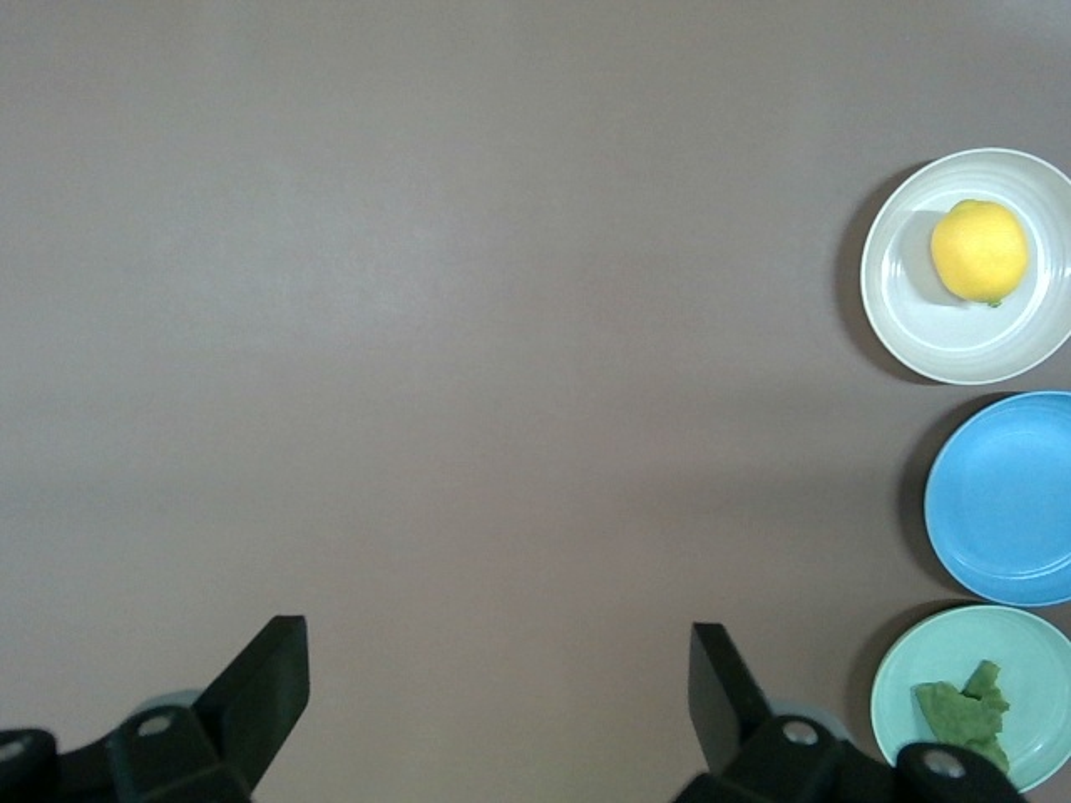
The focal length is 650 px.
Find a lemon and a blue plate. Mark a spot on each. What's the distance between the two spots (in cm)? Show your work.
Lemon: pixel (979, 251), depth ≈ 51.0 cm
Blue plate: pixel (998, 489), depth ≈ 58.9 cm
Gap in the image plane ≈ 21.1 cm
Depth gap = 58.9 - 51.0 = 7.9 cm
Straight-line distance = √(gap in the image plane² + depth gap²) = √(21.1² + 7.9²) = 22.5 cm
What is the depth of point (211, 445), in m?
0.616
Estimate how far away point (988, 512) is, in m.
0.592
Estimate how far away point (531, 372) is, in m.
0.596
